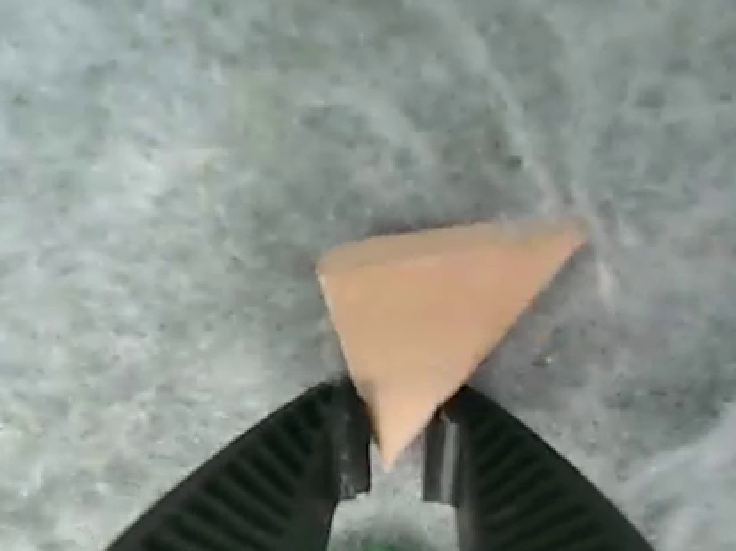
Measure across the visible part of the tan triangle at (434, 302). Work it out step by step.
Physical size ≈ 2.3 cm
Edge pixels: (363, 239), (490, 351)
Apparent size = √((490 − 363)² + (351 − 239)²) = 169 px
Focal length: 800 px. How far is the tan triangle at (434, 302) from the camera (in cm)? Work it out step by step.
Distance = focal length × physical size ÷ apparent size = 800 × 2.3 ÷ 169 = 10.9 cm
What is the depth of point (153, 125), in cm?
10.5
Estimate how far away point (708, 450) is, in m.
0.118
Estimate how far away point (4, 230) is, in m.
0.112
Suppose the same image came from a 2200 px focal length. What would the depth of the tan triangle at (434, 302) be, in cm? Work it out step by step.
Distance = focal length × physical size ÷ apparent size = 2200 × 2.3 ÷ 169 = 29.9 cm
